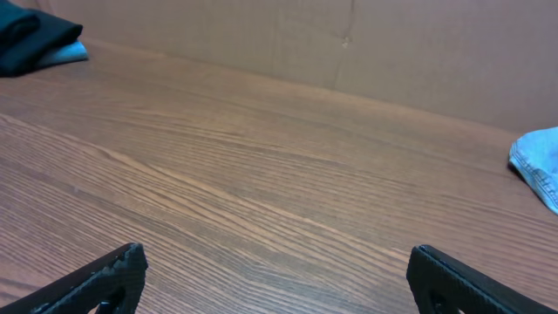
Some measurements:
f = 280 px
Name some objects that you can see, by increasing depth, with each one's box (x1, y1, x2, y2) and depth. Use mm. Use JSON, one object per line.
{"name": "light blue denim cloth", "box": [509, 127, 558, 215], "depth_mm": 409}
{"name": "black folded cloth", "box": [0, 10, 83, 77], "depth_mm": 543}
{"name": "light blue denim cloth", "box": [36, 41, 88, 68], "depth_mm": 627}

